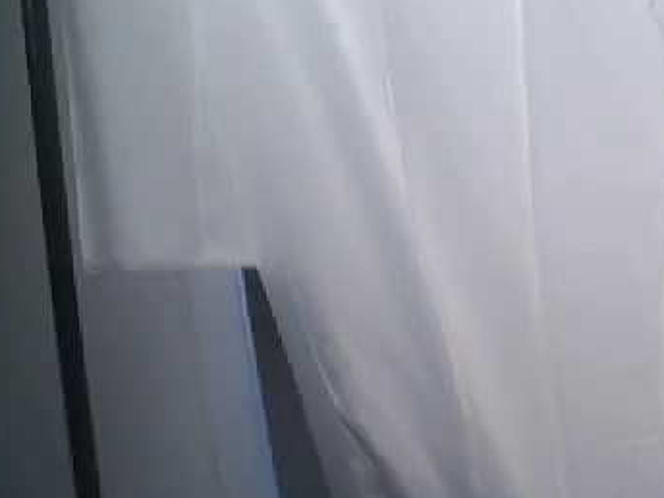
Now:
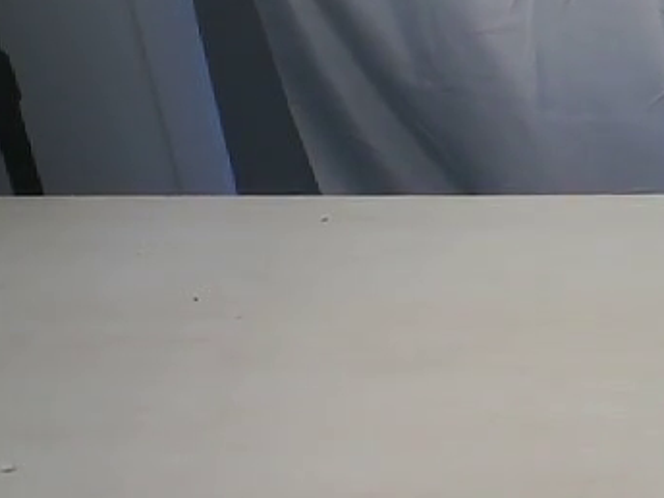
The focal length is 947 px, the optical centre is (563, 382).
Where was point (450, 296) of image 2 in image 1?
out of view
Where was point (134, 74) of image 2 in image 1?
out of view
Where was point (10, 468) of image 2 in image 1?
out of view
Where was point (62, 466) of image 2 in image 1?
out of view
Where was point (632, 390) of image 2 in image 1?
out of view
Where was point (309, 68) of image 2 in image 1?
out of view
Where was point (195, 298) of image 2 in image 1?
out of view
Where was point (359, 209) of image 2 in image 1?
out of view
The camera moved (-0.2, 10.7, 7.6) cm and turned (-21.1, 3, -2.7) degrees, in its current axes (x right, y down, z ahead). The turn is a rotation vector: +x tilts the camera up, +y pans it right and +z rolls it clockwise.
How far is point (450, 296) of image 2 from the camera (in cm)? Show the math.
Same point in image 1: out of view, so can't triangulate
Estimated depth ≈ 55.7 cm
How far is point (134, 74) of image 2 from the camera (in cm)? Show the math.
Same point in image 1: out of view, so can't triangulate
Estimated depth ≈ 87.3 cm
